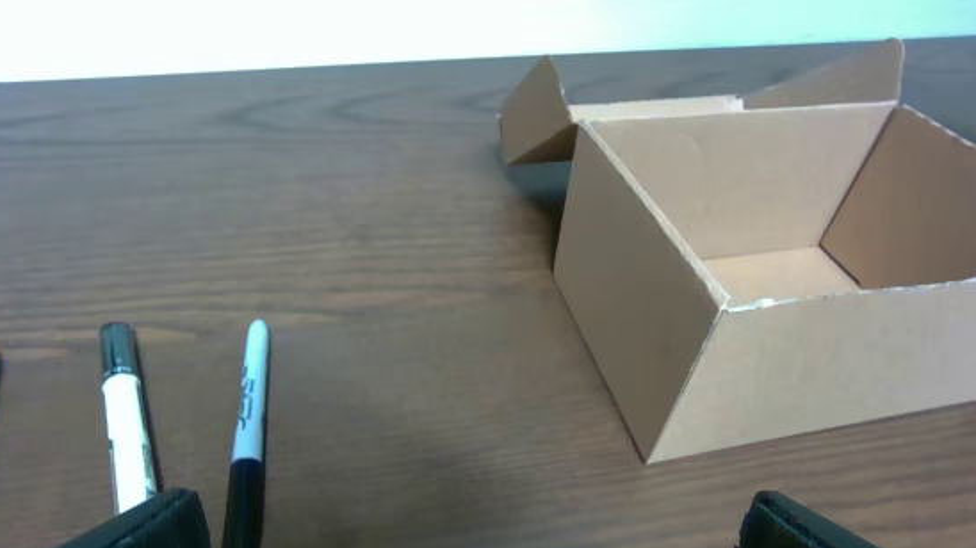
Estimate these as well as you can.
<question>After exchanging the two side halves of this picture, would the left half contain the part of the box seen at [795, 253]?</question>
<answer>yes</answer>
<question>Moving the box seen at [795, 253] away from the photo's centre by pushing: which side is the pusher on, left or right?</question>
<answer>left</answer>
